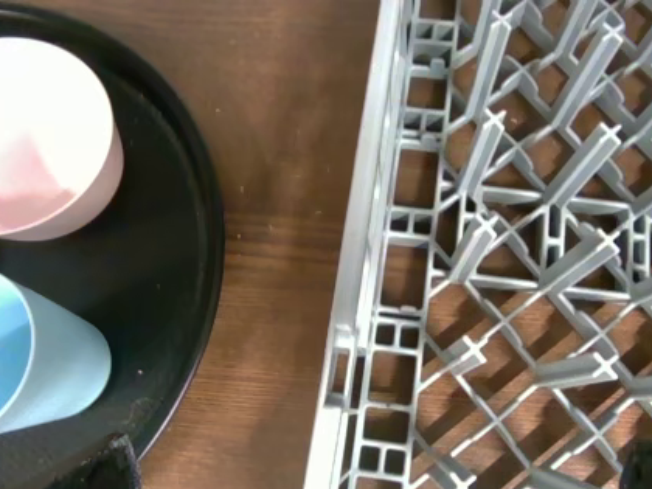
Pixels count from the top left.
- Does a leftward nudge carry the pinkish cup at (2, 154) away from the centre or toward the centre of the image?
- away from the centre
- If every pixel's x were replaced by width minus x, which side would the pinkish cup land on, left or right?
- right
